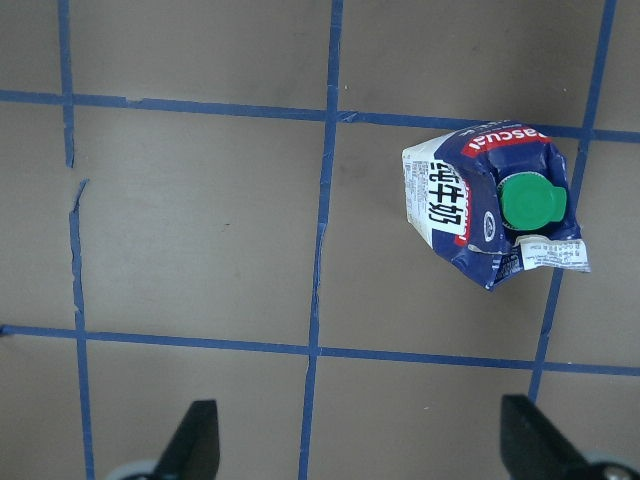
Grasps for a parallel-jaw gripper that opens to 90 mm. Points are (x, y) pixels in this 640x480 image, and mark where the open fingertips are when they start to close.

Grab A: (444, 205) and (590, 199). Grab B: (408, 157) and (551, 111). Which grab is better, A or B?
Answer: A

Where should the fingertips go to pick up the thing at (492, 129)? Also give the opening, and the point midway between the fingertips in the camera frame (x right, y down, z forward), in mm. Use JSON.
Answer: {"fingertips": [[443, 280], [588, 241]], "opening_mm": 88, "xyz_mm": [116, 13, 279]}

